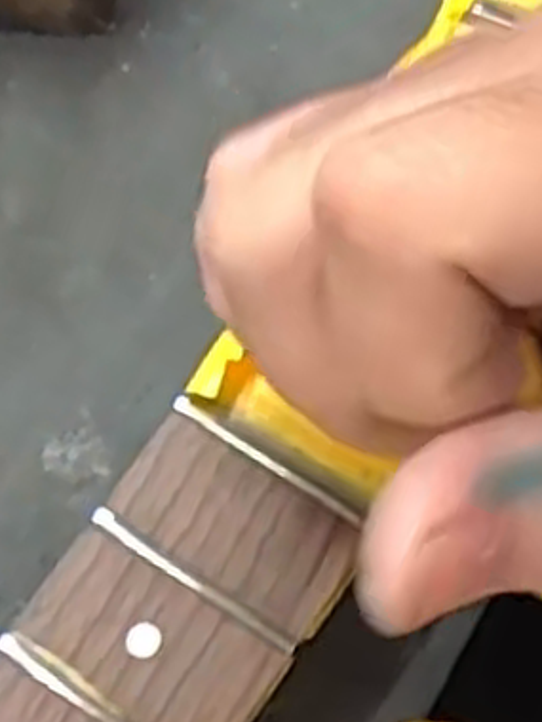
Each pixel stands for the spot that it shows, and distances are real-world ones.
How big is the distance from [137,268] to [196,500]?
7.2 centimetres

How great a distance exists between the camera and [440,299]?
16.2cm

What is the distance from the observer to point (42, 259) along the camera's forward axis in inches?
11.83

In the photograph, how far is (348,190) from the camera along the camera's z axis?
162 millimetres

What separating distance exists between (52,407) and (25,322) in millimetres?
22

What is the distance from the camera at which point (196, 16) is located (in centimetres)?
33.2

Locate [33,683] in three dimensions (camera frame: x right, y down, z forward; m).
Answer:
(-0.042, 0.057, 0.231)

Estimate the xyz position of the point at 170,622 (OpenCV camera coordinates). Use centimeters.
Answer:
(-1.8, 4.7, 23.7)

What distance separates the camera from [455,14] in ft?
1.012

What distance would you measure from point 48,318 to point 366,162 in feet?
0.482

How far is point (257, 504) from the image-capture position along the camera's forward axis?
24.8 cm

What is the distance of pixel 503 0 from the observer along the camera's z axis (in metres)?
0.301

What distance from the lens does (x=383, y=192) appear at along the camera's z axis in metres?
0.159

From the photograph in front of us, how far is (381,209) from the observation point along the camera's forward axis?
0.523 ft

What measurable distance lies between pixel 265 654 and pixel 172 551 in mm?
25

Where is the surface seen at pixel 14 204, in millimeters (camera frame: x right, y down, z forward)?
(-59, -36, 306)
